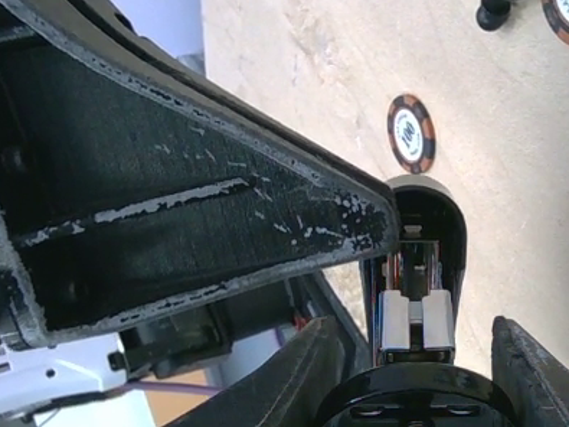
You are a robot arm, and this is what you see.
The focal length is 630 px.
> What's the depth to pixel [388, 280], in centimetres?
14.8 cm
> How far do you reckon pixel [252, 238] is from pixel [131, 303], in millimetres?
30 mm
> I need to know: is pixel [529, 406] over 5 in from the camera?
no
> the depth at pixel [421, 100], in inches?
11.7 in
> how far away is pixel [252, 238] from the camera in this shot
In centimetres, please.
14.9 cm
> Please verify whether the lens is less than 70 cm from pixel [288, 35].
yes
